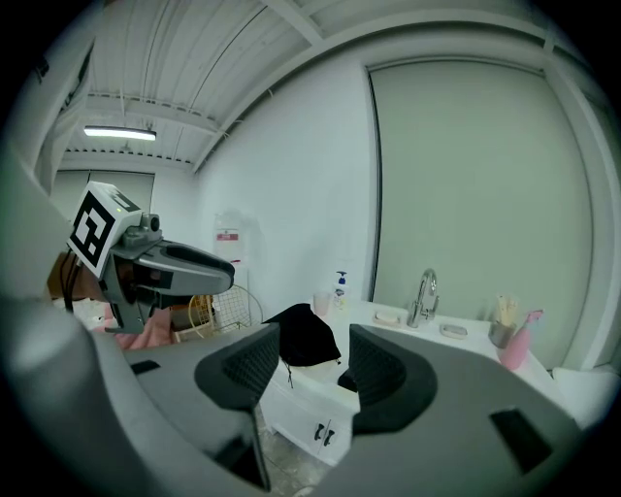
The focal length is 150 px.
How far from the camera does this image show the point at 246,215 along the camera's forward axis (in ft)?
4.280

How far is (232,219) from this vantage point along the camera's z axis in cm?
121.3

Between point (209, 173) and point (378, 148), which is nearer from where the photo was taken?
point (378, 148)

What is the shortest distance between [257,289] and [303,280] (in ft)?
1.829

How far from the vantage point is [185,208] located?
9.531 feet

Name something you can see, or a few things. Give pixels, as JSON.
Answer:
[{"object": "tube light", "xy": [118, 131]}]

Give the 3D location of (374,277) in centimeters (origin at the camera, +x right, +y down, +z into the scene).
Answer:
(36.3, 14.9, 79.4)

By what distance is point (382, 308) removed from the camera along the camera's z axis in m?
0.620

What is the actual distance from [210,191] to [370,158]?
2.672 metres

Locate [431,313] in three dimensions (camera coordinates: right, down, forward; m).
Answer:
(0.483, 0.248, 0.463)

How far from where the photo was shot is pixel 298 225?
0.937 m

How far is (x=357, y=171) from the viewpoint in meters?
0.690

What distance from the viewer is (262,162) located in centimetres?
120.4

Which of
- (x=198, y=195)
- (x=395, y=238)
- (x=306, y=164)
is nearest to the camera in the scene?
(x=395, y=238)

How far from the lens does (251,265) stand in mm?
1290

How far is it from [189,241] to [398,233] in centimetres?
419.1

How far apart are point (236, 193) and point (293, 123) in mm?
974

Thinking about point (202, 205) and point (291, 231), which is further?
point (202, 205)
